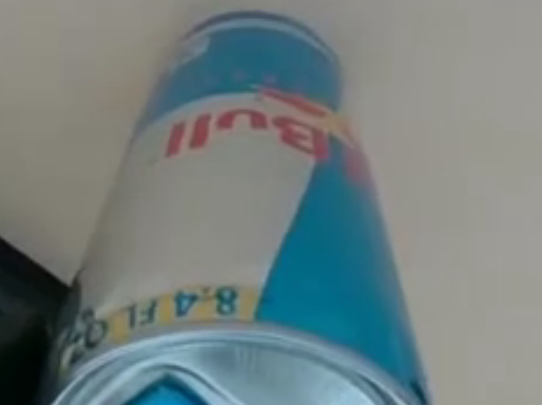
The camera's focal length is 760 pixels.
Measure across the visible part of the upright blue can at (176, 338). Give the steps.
Actual size ≈ 5.4 cm
Edge pixels: (49, 371), (398, 283)
Size in pixels = √((398 - 49)² + (371 - 283)²) = 360 px
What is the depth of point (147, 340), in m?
0.09
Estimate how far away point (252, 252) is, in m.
0.11
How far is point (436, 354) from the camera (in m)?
0.30
